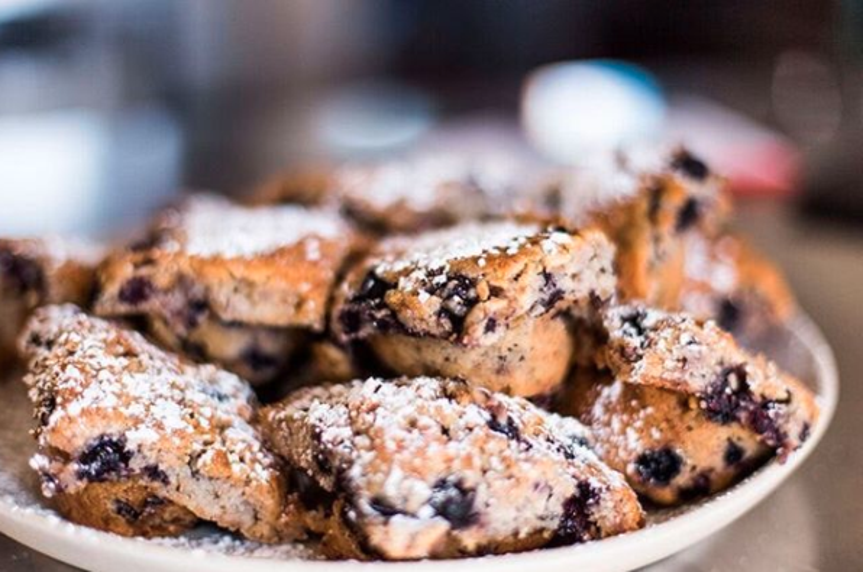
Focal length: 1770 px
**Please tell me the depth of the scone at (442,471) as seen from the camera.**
39.7 cm

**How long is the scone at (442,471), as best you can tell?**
8.5 cm

